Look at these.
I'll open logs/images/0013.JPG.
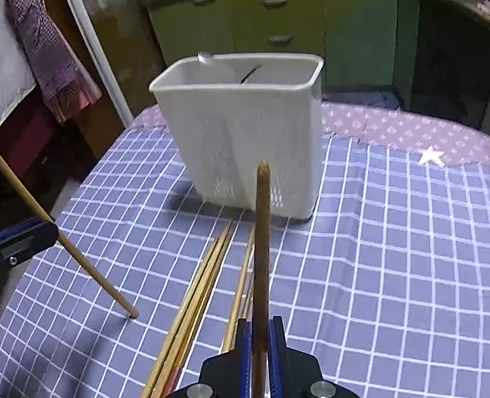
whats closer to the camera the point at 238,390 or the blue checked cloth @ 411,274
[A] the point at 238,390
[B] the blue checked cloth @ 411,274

[A] the point at 238,390

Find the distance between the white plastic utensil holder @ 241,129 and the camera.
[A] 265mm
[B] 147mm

[A] 265mm

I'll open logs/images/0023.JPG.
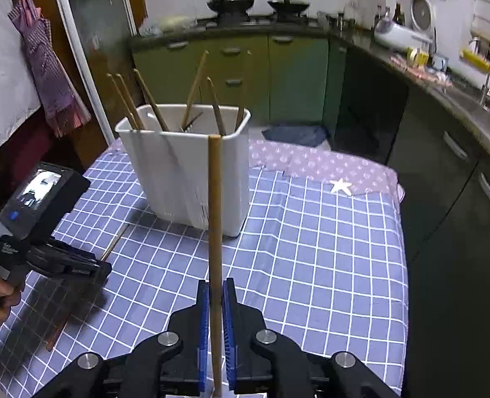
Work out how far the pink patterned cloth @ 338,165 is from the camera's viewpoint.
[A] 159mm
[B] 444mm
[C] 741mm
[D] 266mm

[B] 444mm

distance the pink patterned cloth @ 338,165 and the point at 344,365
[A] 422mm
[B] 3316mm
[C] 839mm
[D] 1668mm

[A] 422mm

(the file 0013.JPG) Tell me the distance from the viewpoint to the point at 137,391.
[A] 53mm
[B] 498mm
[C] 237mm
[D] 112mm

[C] 237mm

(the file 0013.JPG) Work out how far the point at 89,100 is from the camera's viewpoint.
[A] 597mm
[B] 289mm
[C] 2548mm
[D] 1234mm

[D] 1234mm

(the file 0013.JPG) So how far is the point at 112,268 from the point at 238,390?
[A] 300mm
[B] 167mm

[A] 300mm

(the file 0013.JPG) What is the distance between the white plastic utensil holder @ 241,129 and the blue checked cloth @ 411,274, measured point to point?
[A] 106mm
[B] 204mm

[B] 204mm

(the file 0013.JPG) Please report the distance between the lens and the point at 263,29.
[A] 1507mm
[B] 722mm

[A] 1507mm

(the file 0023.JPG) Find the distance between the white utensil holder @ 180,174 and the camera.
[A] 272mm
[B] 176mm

[A] 272mm

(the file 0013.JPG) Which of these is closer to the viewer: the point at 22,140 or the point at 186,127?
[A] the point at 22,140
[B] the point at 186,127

[B] the point at 186,127

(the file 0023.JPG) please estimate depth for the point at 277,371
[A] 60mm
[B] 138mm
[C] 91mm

[A] 60mm

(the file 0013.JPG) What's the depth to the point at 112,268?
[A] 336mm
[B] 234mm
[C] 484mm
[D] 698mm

[A] 336mm

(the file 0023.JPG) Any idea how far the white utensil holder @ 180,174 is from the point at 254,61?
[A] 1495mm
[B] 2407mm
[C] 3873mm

[A] 1495mm

